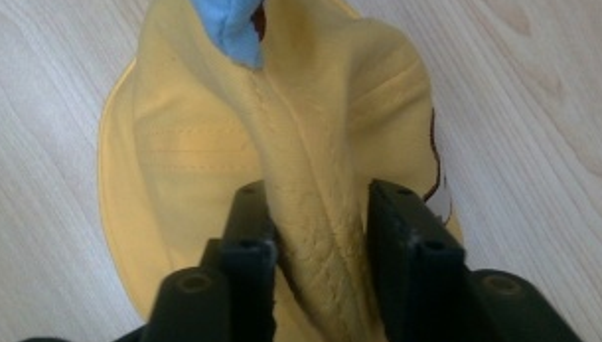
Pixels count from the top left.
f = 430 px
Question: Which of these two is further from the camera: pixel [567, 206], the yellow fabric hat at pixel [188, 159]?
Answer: pixel [567, 206]

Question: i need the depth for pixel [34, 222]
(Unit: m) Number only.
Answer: 0.200

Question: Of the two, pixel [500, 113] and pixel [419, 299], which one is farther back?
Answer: pixel [500, 113]

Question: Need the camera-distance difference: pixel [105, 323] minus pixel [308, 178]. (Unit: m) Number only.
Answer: 0.116

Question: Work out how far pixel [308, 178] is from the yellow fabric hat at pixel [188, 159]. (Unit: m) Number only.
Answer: 0.062

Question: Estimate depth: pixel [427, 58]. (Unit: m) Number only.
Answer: 0.221

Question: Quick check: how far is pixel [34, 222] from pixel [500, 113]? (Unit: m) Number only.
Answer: 0.239

